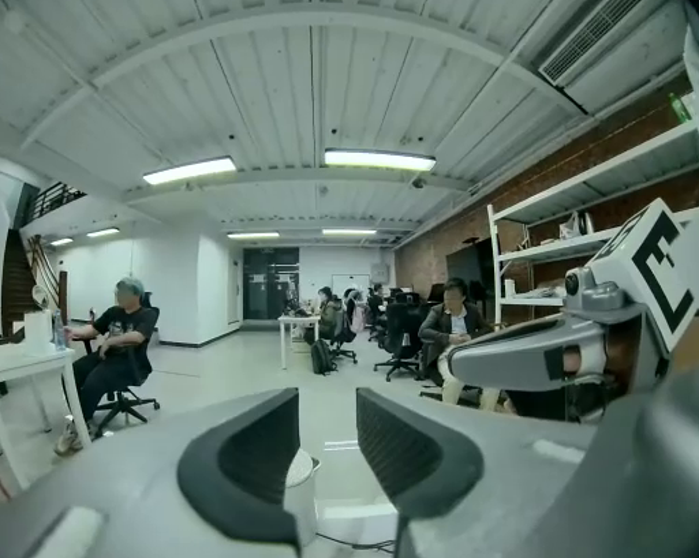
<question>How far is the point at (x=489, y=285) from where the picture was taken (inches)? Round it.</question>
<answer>88 inches.</answer>
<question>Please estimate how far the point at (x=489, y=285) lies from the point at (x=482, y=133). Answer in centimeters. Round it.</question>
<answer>177 centimeters.</answer>
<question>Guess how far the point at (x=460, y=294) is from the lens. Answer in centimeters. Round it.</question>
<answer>159 centimeters.</answer>
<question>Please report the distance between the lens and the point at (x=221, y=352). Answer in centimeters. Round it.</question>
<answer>316 centimeters.</answer>
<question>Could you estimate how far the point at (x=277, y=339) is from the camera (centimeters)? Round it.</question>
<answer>456 centimeters.</answer>
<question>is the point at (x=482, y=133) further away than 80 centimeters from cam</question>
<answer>Yes.</answer>
